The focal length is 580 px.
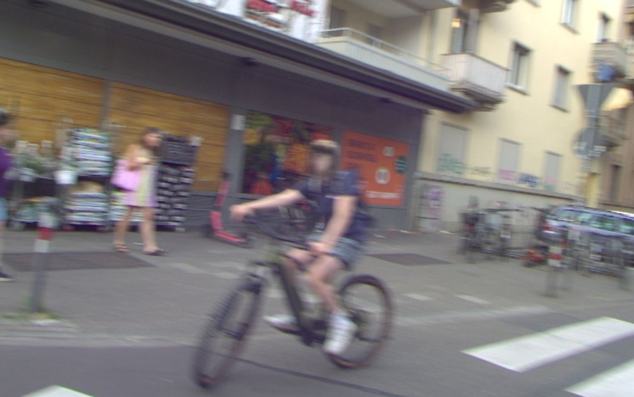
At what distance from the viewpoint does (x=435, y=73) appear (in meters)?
15.6

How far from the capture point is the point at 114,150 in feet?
33.4

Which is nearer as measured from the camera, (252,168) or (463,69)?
(252,168)

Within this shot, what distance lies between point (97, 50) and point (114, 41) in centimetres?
36

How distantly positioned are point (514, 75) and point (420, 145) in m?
6.85

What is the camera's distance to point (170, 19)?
29.5 feet

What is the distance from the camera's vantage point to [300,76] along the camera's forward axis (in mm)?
13218

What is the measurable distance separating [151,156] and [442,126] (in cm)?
1182

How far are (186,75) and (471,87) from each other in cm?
928

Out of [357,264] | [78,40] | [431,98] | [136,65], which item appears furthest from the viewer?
[431,98]

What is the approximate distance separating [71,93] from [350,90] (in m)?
6.97

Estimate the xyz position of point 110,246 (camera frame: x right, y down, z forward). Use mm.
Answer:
(-2882, 639, 8101)

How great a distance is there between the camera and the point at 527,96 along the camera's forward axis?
21661mm

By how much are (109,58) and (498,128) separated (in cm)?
1451

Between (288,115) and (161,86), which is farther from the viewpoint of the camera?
(288,115)

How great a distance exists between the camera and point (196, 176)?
37.7ft

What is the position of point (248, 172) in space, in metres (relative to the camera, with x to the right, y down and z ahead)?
(-1.48, -0.54, 12.51)

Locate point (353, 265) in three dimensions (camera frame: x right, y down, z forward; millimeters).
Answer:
(273, 482, 4333)

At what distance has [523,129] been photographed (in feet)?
71.4

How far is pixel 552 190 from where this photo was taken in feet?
79.7

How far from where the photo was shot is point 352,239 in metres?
4.32

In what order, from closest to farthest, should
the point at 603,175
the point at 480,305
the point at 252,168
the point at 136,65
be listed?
the point at 480,305, the point at 136,65, the point at 252,168, the point at 603,175

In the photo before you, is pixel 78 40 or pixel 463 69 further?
pixel 463 69
